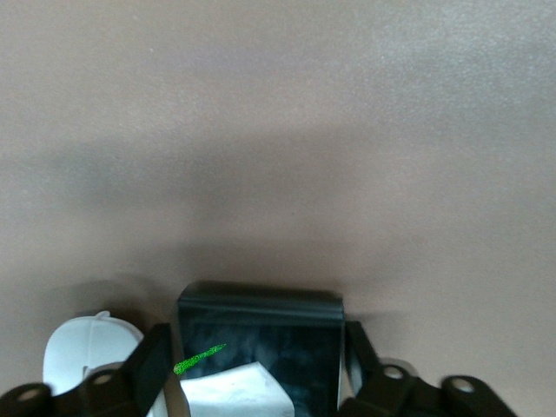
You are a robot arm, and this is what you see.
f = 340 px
[request] how far the point at column 261, row 317 from pixel column 507, row 254
Report lengths in centimetres. Round it.
[reply] I'd say 11 cm.
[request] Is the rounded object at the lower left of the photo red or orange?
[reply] White.
[request] Depth estimate for pixel column 158, row 105, please. Report lengths in centimetres. Round it.
[reply] It's roughly 15 cm from the lens.
[request] Need the farther of pixel column 102, row 345 and pixel column 203, row 49 from the camera.
[reply] That would be pixel column 102, row 345.
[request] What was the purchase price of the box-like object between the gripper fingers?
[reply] The price of that object cannot be determined from the photo.
[request] Is it the case that the point at column 261, row 317 is closer to the camera than pixel column 59, row 150?
[reply] yes
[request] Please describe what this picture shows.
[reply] The picture shows a glossy black box-like object with a bright green mark and a pale area on it, positioned between two black gripper fingers, with a rounded white object to the left and a plain greyish-beige surface behind.
